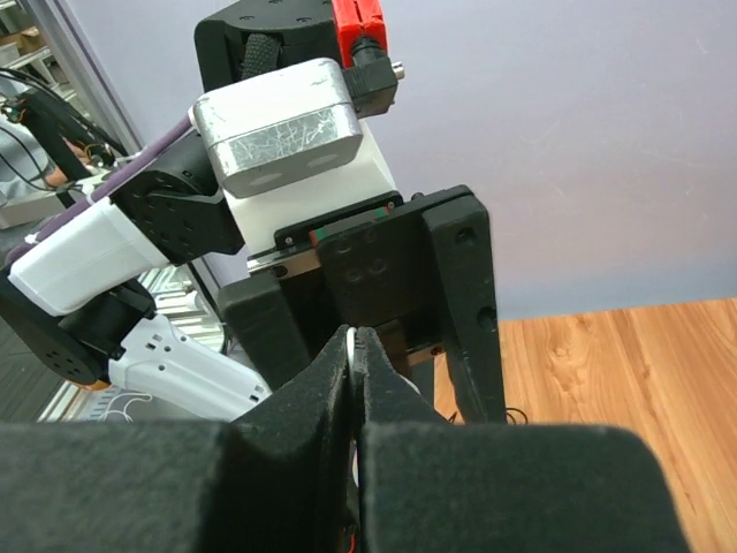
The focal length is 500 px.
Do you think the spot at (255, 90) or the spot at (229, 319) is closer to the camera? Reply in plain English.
The spot at (255, 90) is nearer the lens.

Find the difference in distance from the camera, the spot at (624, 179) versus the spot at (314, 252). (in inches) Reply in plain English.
Roughly 16.8 inches.

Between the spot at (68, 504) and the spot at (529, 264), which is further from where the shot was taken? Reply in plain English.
I'd go with the spot at (529, 264).

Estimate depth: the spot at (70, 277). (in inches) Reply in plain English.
Looks like 14.4 inches.

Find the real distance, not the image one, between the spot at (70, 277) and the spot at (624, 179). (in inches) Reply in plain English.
About 23.5 inches, straight-line.

